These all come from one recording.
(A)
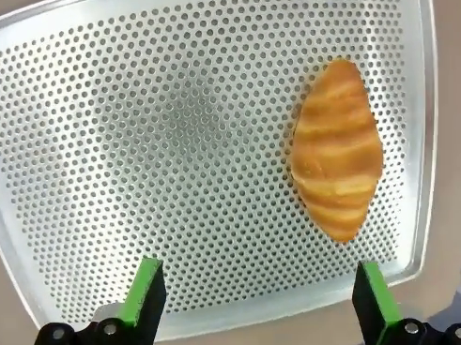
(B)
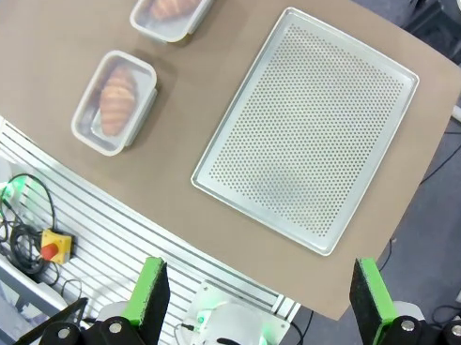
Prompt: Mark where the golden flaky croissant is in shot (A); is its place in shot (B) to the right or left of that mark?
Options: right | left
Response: left

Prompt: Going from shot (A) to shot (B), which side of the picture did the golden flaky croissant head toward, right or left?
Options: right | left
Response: left

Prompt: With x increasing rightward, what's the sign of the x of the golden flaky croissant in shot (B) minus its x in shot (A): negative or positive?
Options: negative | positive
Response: negative

